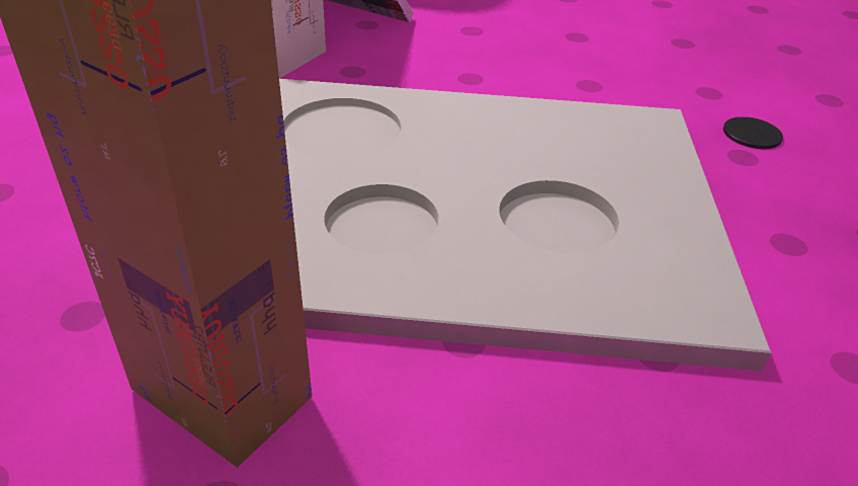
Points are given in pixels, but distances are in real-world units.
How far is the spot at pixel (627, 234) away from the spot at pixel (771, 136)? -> 116 mm
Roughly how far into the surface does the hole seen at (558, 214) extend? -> 6 mm
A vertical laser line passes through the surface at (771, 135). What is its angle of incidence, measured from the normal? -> 0 degrees
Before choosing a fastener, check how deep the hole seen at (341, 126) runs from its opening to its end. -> 4 mm
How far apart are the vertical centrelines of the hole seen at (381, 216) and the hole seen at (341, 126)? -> 64 mm
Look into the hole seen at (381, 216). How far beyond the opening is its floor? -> 6 mm
